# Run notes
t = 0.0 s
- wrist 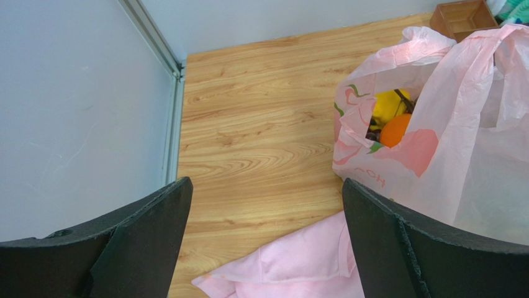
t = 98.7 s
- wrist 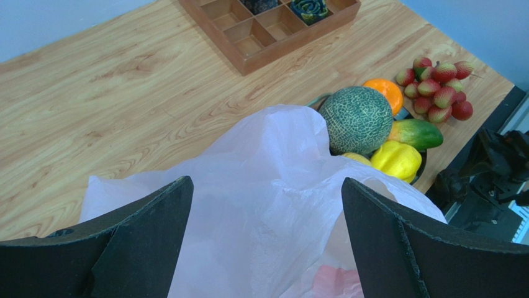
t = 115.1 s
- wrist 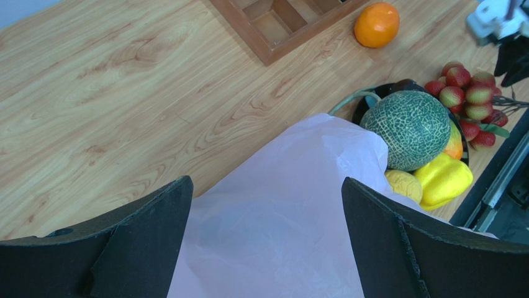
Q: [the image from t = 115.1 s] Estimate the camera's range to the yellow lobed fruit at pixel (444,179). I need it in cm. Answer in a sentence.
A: The depth is 38.2cm.
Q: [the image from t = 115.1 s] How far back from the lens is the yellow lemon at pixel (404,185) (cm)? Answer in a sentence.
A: It's about 35.8cm away.
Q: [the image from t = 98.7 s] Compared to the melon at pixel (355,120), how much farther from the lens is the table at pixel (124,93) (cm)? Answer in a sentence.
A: The table at pixel (124,93) is 10.8cm farther back.
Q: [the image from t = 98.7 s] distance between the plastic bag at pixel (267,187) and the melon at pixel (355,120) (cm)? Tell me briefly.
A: Around 25.4cm, point to point.
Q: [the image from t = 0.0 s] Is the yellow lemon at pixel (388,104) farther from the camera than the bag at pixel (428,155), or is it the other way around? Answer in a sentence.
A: The yellow lemon is the more distant one.
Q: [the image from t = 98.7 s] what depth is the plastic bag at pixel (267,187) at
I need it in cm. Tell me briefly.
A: About 19.1cm from the camera.
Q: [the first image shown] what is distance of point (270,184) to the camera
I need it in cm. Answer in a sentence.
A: Its depth is about 51.3cm.
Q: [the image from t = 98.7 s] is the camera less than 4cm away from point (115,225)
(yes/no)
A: no
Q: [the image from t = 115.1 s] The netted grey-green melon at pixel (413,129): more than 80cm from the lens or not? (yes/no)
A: no
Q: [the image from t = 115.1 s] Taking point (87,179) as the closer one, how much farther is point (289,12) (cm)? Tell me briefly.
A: Around 10.3cm deeper.
